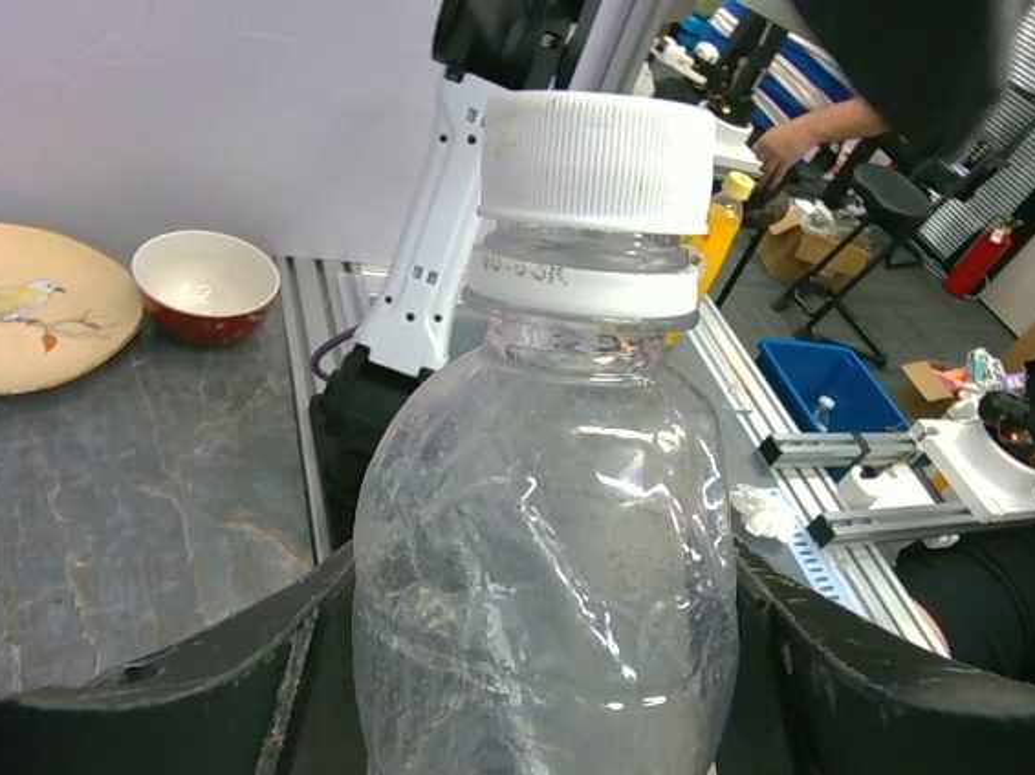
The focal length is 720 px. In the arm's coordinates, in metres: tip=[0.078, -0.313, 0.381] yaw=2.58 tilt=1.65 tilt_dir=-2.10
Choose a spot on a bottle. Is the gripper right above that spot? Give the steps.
Bottle: at (546, 587)
Where the gripper would land: below the image
Gap right in the image ≈ -0.014 m
Gap up in the image ≈ -0.044 m (measured in the arm's xy plane; from this camera angle, the point appears above the landing spot)
Image right, in the arm's axes = (cos(yaw), sin(yaw)) = (cos(2.58), sin(2.58)) = (-0.846, 0.533)
Image up, in the arm's axes = (-sin(yaw), cos(yaw)) = (-0.533, -0.846)
Move = gap right × image right + gap up × image up = -0.014 × (-0.846, 0.533) + (-0.044) × (-0.533, -0.846) = (0.035, 0.030) m
New position = tip + move = (0.078, -0.313) + (0.035, 0.030) = (0.113, -0.283) m
Length of the move = √(0.035² + 0.030²) = 0.046 m
Lined up (within 0.02 m)? 0.046 ≥ 0.02, so no
